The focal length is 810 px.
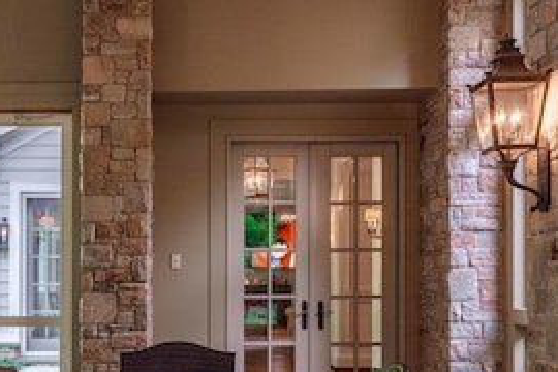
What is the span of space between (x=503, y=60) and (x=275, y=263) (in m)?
2.75

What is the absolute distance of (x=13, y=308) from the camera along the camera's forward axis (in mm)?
5737

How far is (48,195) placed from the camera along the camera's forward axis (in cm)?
588

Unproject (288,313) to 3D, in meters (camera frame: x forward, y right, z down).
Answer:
(6.36, 0.07, 1.00)

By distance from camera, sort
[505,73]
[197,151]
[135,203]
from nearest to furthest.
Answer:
[505,73], [135,203], [197,151]

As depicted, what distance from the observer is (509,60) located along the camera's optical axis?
4.17m

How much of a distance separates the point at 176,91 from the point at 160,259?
1294 millimetres

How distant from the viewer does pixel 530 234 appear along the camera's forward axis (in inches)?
169

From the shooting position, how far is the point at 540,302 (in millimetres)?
4093

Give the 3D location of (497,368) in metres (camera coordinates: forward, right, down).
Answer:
(5.62, 1.47, 1.25)

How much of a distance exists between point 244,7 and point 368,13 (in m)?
0.87

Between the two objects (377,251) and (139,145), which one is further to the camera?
(377,251)

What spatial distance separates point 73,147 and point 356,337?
2.61 metres

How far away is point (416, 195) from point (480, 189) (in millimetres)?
804

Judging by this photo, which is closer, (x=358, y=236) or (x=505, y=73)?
(x=505, y=73)

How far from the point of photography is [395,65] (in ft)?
19.4

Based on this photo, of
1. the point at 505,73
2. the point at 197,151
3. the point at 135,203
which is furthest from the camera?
the point at 197,151

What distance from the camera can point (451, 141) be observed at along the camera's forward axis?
5.69m

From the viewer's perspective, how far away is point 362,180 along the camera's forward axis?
6.53m

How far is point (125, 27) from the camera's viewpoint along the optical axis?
5403 mm

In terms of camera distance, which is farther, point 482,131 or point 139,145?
point 139,145

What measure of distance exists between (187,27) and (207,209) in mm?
1378

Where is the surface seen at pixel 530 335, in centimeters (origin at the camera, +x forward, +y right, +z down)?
(423, 126, 77)
